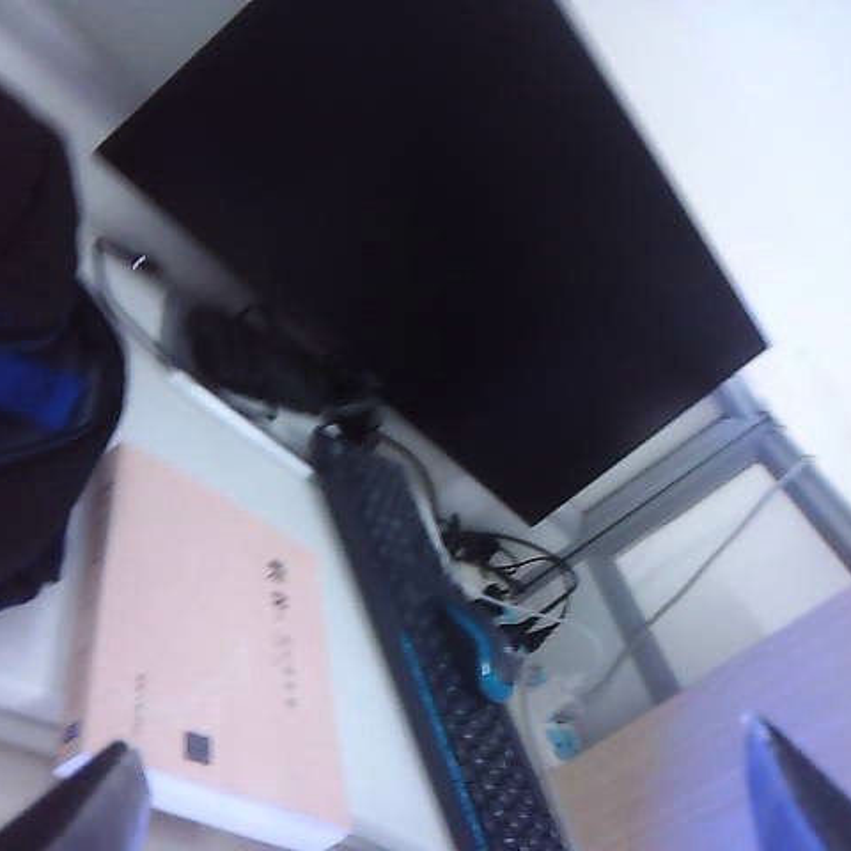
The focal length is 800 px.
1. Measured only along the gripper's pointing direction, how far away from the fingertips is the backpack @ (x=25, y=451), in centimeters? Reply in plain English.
To be level with the backpack, the gripper must still advance 19.0 cm.
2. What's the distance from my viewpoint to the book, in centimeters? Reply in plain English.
In camera coordinates, the book has a depth of 42.0 cm.
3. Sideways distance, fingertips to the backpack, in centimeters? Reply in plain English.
The left/right displacement of the backpack relative to the tool tip is 17.4 cm to the left.
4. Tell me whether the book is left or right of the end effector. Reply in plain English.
Measured against the claw, the book lies left.
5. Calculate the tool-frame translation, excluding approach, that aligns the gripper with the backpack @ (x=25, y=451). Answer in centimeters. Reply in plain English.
To line the gripper up with the backpack @ (x=25, y=451) in its own frame, it should move 17.4 cm to the left and 7.2 cm down.
